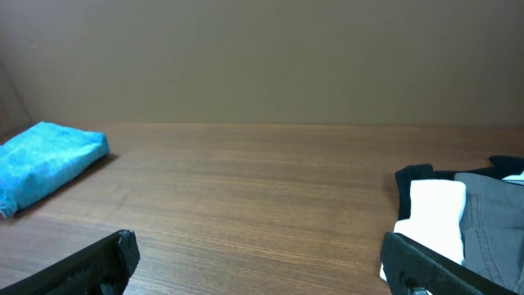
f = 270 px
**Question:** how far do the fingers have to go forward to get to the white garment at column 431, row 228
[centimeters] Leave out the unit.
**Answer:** 15.1

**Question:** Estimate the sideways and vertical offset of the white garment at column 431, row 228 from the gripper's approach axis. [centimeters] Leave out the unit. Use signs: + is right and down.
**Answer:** +18.4, +12.6

